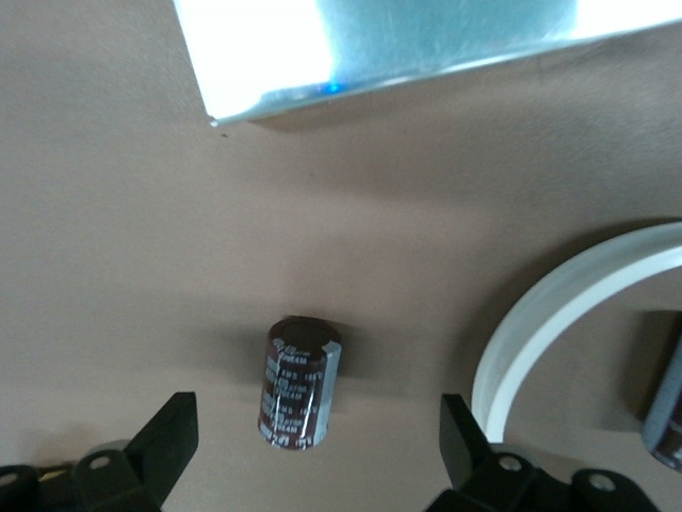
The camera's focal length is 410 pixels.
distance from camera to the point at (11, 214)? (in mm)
Approx. 166 mm
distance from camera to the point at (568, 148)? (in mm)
Approx. 151 mm
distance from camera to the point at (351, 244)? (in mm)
Approx. 167 mm
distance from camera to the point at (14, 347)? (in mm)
Approx. 189 mm
